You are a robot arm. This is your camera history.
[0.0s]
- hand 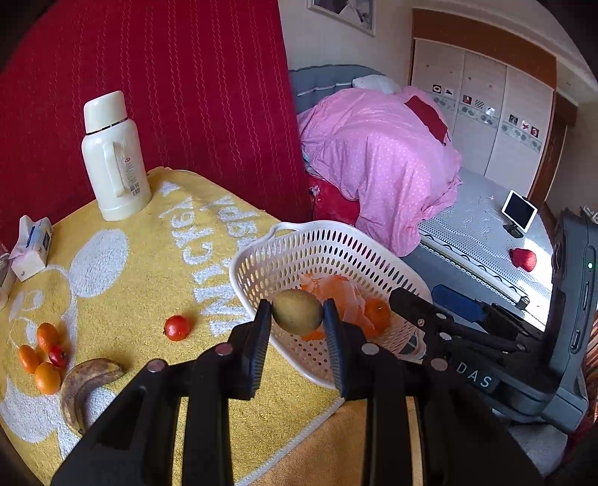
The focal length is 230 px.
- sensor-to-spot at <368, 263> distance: 257 millimetres.
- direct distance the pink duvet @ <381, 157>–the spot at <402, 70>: 2848 millimetres.
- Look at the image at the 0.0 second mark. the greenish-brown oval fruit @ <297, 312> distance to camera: 114 millimetres.
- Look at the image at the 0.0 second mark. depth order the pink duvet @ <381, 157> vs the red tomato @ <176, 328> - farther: The pink duvet.
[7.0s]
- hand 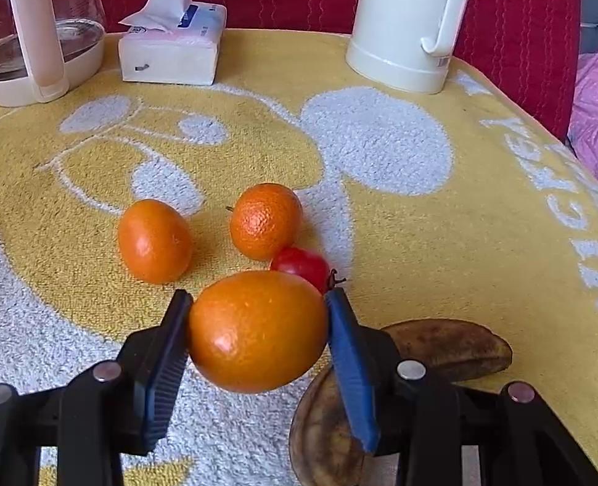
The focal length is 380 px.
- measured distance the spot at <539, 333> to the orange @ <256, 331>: 183 millimetres.
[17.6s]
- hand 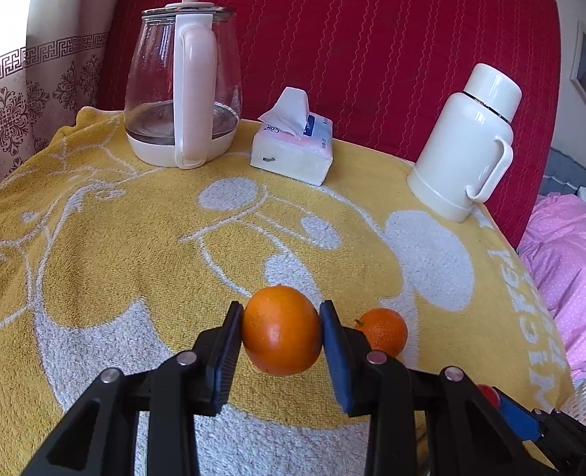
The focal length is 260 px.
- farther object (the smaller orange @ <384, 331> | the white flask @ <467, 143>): The white flask.
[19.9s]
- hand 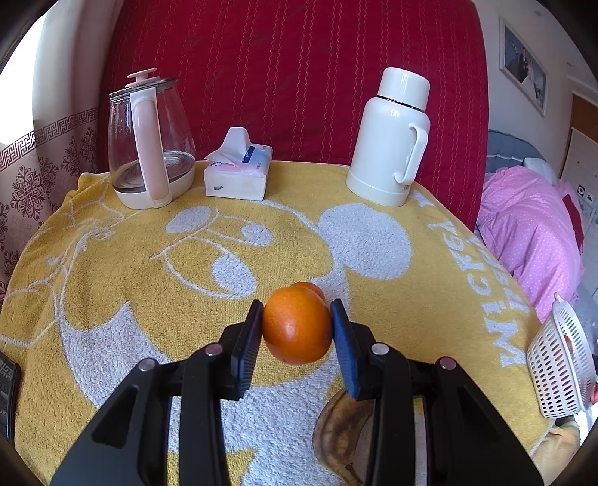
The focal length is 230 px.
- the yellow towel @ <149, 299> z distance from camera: 180 millimetres.
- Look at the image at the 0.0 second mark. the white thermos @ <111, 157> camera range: 256 millimetres.
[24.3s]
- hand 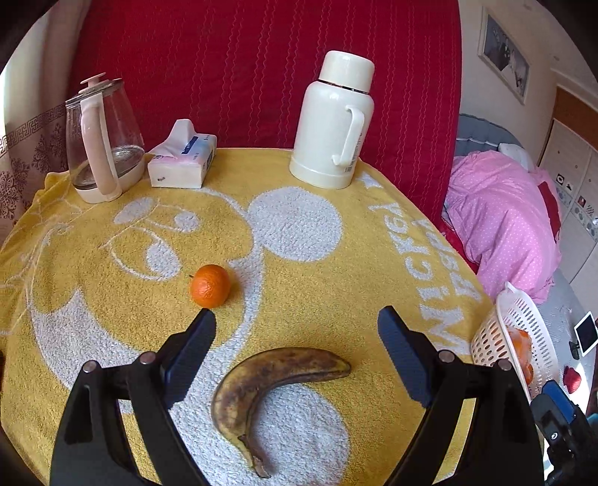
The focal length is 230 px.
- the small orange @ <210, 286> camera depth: 182 millimetres.
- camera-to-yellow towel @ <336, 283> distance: 246 millimetres.
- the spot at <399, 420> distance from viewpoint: 144 millimetres.
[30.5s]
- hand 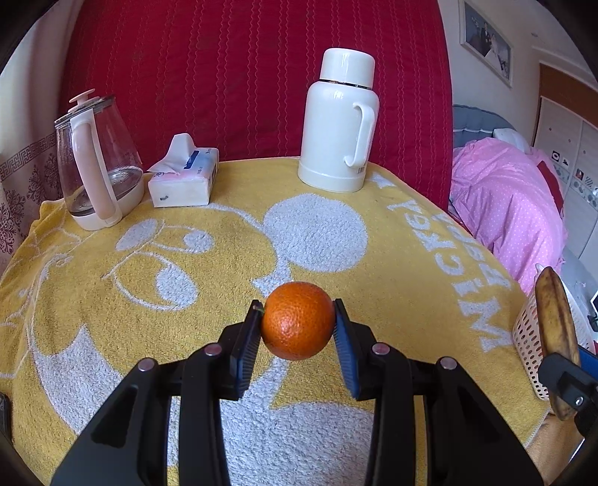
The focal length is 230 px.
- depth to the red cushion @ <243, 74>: 566 millimetres.
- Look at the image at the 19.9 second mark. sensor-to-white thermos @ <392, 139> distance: 308 millimetres.
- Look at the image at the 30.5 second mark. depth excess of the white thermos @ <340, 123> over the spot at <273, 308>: 199 millimetres.
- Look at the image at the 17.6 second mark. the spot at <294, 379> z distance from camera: 147 millimetres.
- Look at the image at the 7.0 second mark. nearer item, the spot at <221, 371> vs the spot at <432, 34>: The spot at <221, 371>.
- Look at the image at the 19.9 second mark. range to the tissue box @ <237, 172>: 303 millimetres.
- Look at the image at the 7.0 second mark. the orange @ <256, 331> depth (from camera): 98 millimetres.
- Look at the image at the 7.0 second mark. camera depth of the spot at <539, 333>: 189 millimetres.
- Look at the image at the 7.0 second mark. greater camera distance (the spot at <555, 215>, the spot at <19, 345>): The spot at <555, 215>.
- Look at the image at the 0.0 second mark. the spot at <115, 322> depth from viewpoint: 204 millimetres.
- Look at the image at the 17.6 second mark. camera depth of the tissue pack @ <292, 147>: 280 millimetres.
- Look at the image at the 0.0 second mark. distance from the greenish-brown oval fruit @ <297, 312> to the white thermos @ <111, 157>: 369 millimetres.
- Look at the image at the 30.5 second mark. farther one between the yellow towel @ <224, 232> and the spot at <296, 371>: The yellow towel @ <224, 232>.
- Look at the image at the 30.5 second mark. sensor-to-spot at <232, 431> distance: 112 millimetres.
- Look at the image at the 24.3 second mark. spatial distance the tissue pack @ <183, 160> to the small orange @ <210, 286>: 219 millimetres.
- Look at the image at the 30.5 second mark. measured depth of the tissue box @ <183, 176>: 279 millimetres.
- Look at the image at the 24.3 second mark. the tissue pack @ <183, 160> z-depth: 296 millimetres.
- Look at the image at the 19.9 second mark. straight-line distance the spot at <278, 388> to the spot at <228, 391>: 98 millimetres.
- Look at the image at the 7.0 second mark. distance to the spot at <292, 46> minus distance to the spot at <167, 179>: 176 millimetres.
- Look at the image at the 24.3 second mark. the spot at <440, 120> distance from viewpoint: 803 millimetres.
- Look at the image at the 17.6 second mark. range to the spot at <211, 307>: 167 millimetres.
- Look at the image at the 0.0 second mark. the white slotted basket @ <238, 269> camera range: 198 millimetres.
